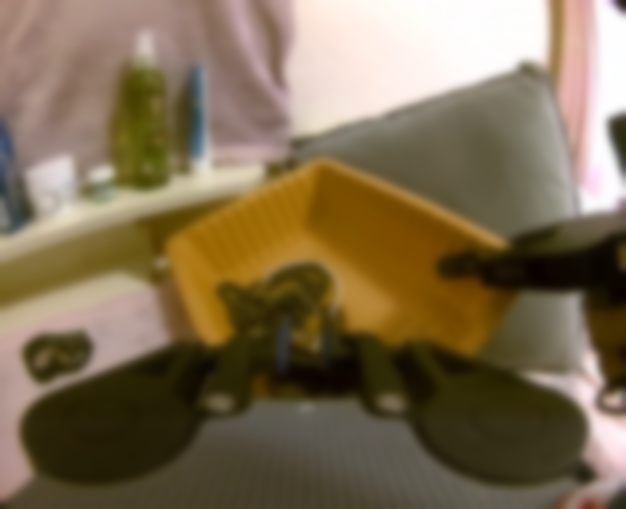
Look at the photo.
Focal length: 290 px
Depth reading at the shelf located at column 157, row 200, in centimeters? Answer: around 25.7cm
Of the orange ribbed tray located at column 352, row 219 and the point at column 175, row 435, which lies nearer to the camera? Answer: the point at column 175, row 435
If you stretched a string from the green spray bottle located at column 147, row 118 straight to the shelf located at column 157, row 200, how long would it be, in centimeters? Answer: around 8.7cm
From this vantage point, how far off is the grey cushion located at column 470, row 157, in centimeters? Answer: around 25.0cm
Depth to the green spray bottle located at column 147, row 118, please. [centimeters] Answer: around 24.2cm
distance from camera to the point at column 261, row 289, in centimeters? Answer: around 27.2cm
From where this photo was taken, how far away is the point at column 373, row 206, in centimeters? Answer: around 28.1cm
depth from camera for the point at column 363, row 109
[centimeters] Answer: around 50.5cm
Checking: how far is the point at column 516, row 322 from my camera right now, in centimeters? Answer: around 24.6cm
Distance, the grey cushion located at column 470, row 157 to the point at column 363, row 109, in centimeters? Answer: around 31.2cm
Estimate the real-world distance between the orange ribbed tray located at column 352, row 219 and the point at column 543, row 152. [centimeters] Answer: around 22.9cm
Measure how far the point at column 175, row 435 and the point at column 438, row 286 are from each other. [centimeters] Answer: around 23.7cm
